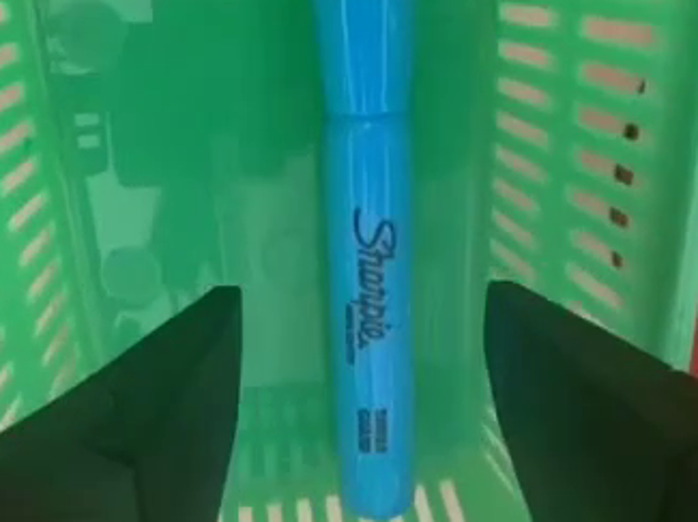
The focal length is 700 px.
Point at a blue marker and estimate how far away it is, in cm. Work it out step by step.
Position in the image: (366, 235)
Opposite edges: (327, 235), (409, 235)
Apparent size = 409 − 327 = 82 px
Physical size ≈ 1.6 cm
Distance = focal length × physical size ÷ apparent size = 700 × 1.6 ÷ 82 = 13.7 cm
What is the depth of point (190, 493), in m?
0.072
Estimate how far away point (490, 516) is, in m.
0.155
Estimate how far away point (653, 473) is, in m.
0.064
